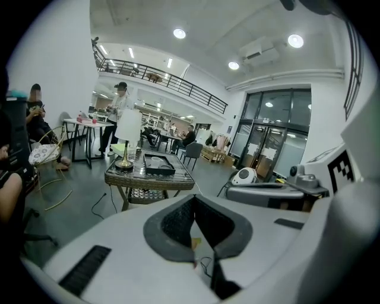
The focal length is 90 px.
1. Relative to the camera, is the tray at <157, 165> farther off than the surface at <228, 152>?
No
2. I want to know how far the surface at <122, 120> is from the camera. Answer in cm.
Approx. 41.5cm
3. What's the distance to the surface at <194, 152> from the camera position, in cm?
Approx. 221.3cm
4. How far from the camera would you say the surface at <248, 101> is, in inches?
Approx. 168.2in
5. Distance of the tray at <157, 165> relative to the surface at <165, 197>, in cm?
Approx. 40.6cm
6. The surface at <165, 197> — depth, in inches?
Approx. 32.4in
